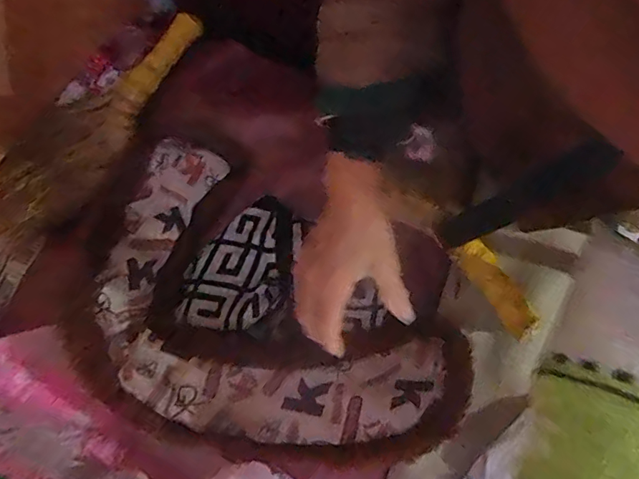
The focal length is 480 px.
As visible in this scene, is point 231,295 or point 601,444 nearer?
point 601,444

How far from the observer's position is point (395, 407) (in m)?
0.461

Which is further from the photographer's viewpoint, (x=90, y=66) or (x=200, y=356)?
(x=90, y=66)

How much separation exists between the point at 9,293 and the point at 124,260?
0.532 ft

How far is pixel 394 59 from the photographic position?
1.080ft

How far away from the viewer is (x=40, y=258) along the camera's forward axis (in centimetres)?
59.8

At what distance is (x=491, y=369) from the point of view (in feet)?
1.617

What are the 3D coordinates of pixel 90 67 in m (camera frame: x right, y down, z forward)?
(-0.295, -0.227, 0.661)

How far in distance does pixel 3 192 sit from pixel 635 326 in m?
0.654

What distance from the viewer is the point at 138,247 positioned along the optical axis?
56.9 centimetres

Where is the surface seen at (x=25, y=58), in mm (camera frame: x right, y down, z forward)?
(-338, -214, 598)

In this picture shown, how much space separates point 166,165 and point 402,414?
1.245 feet

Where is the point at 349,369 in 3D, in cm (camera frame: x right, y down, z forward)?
(3.3, 12.6, 48.4)

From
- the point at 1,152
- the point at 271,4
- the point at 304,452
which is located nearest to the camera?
the point at 304,452

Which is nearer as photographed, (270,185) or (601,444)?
(601,444)

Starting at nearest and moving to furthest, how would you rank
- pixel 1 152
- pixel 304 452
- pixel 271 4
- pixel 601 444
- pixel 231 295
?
pixel 601 444
pixel 304 452
pixel 231 295
pixel 1 152
pixel 271 4

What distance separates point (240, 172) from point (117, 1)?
0.311 m

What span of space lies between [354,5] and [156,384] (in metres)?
0.399

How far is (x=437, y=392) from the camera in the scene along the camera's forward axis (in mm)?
459

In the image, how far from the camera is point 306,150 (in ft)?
1.961

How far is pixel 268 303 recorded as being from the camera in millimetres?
521

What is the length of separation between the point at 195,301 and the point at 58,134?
27.3 cm

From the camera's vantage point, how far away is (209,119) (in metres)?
0.616
